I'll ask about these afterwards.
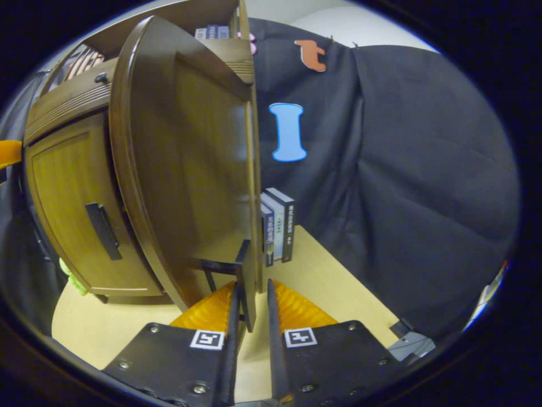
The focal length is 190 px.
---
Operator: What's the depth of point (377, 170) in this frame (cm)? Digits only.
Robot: 77.8
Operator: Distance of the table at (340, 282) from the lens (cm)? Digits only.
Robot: 48.8
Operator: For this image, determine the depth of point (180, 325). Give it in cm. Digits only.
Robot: 6.8
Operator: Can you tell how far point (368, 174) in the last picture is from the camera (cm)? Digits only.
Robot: 83.0
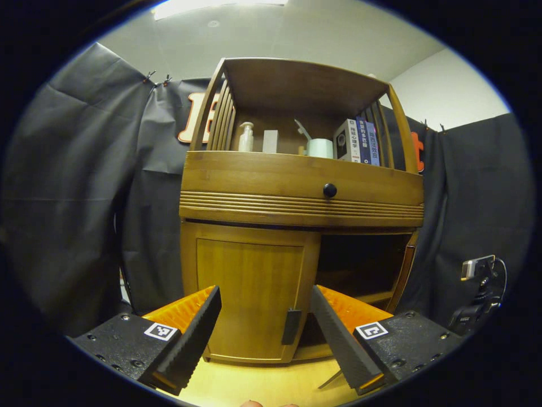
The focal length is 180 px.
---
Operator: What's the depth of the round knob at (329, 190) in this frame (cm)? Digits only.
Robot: 29.3
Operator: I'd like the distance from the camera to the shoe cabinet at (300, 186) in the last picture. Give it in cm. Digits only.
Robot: 30.7
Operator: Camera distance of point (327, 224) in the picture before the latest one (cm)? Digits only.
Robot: 96.9
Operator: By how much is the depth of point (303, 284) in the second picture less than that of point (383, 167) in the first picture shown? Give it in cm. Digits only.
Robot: 41.5
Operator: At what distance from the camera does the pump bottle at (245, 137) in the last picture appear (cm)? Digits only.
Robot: 54.1
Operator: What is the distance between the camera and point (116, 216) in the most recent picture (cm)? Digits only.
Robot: 47.3
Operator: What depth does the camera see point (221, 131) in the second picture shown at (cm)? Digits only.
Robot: 52.9
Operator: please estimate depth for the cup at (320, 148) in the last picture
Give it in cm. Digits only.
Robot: 45.5
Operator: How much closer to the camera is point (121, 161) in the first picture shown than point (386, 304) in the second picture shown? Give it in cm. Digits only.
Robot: 26.3
